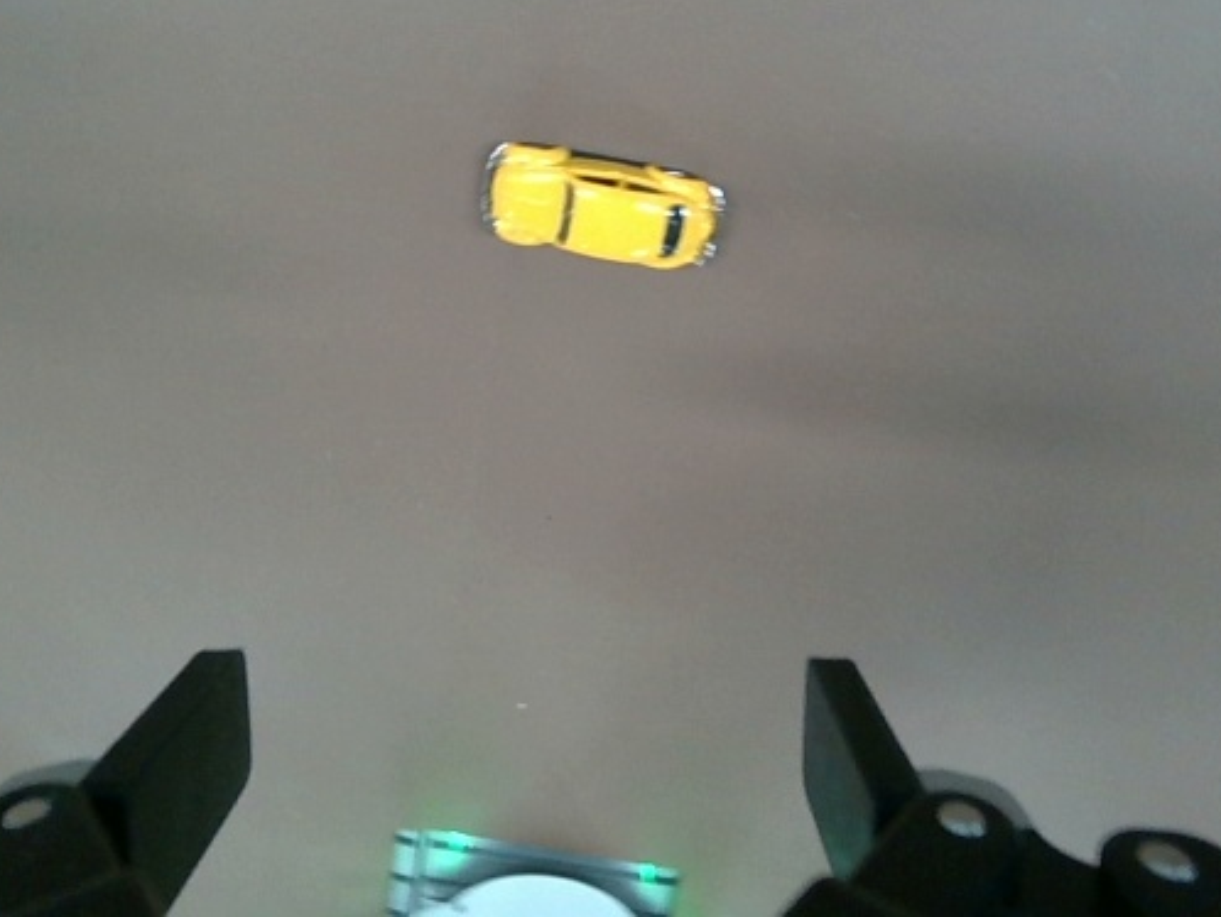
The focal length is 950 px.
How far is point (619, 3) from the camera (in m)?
0.424
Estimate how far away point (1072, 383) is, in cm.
48.8
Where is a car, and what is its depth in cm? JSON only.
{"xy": [601, 209], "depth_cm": 42.7}
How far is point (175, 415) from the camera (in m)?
0.520
